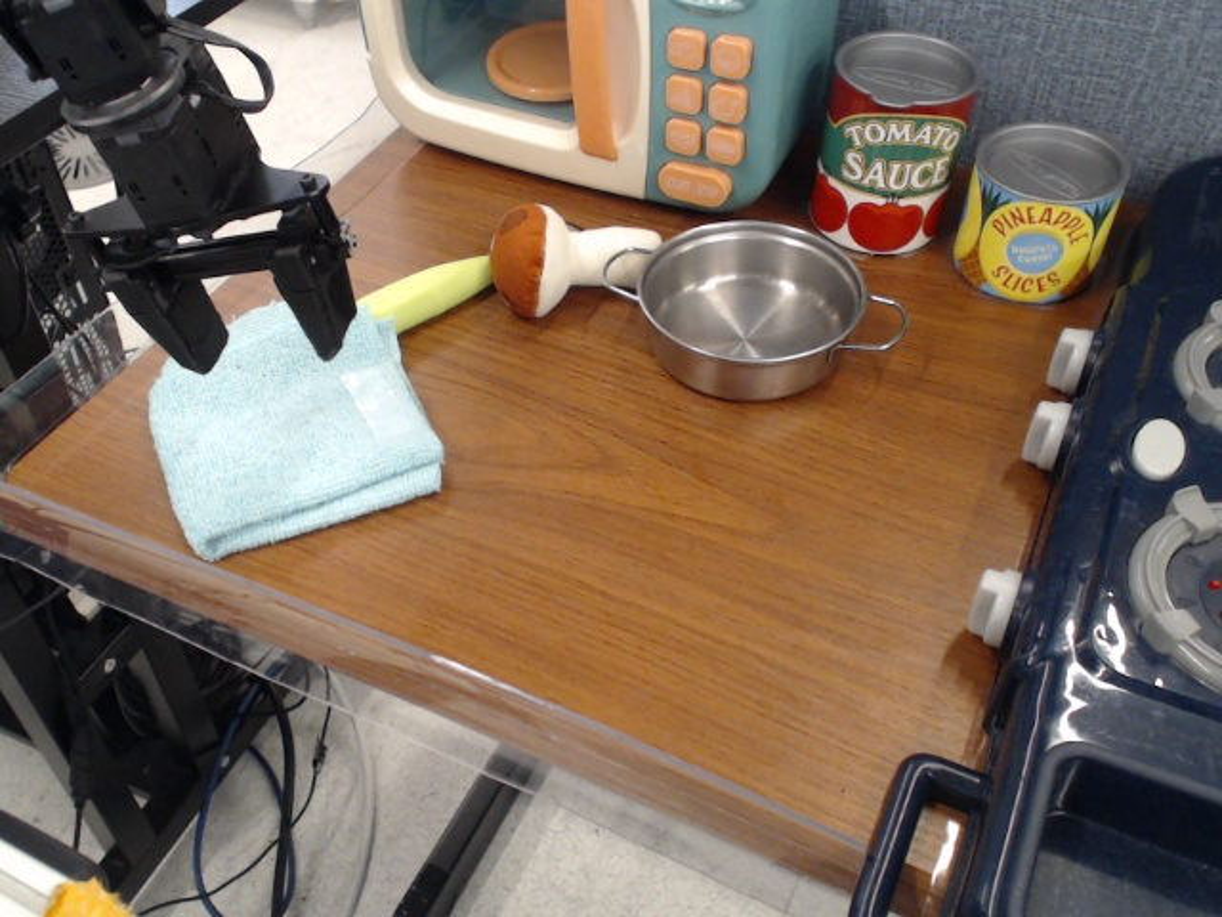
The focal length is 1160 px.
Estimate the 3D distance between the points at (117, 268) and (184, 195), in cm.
4.8
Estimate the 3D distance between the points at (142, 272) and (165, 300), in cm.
1.5
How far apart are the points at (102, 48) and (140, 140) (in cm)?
3.0
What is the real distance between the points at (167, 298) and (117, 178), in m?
0.06
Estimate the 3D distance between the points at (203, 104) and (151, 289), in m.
0.07
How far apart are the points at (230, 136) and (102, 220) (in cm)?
5.4
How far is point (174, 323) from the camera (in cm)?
42.7
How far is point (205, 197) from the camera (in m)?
0.38
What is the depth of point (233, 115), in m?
0.41
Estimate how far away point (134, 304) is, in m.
0.42
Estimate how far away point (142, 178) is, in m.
0.38
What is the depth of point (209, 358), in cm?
44.7
